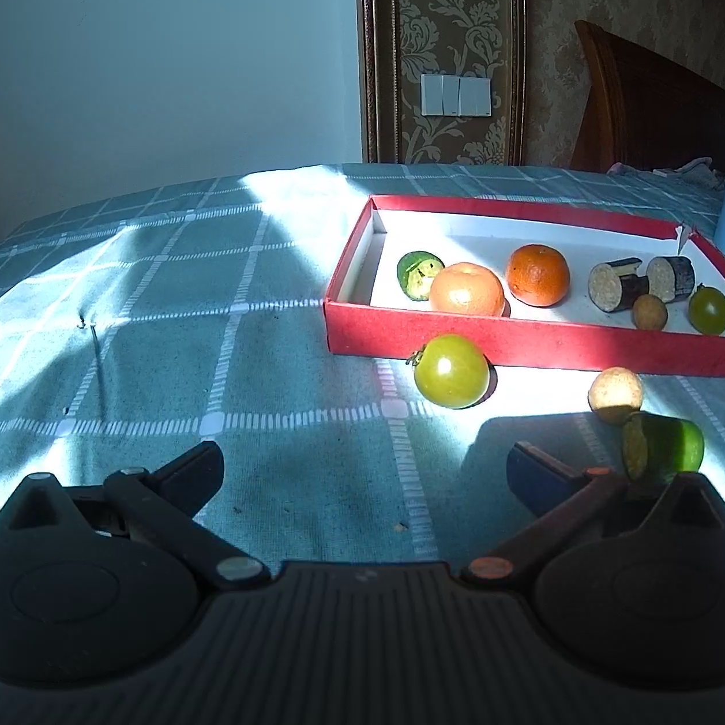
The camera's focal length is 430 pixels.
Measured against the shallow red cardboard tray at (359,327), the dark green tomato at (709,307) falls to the right in the image.
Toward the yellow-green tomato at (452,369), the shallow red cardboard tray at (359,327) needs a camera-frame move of 4.1cm to the right, 1.9cm down and 3.5cm back.
